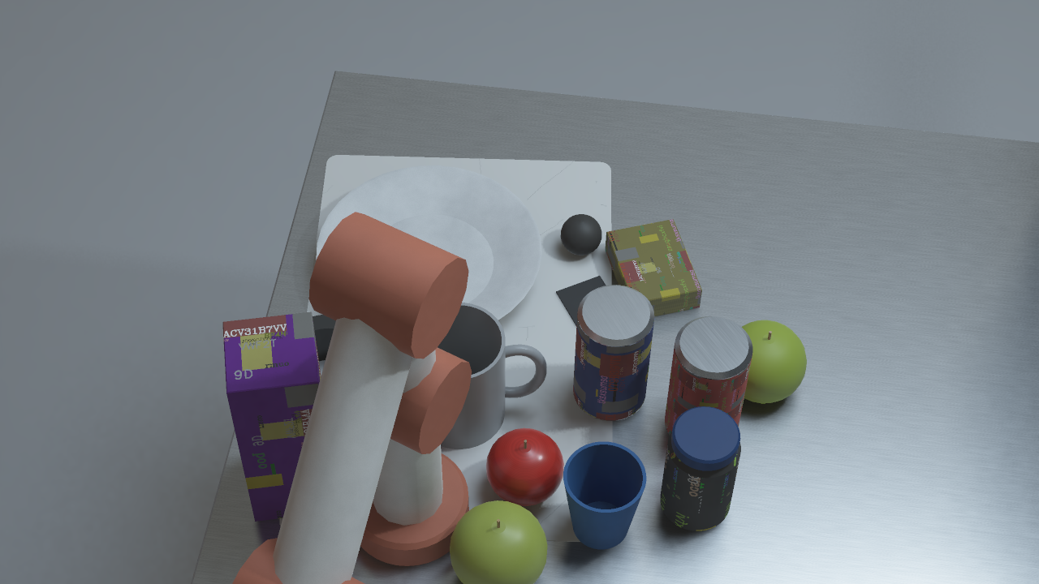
**How far is it from point <22, 203> over to the ball located at <581, 234>, in m?**
1.22 meters

**Along the viewing direction, how far away is the ball located at <581, 234>, in m?**
1.64 meters

**Please tell me whether point <734, 92> or the box located at <270, 401> is farther from the camera.**
Point <734, 92>

**For the jar located at <700, 468> and point <22, 203>, whose distance to the camera is larger?**
Point <22, 203>

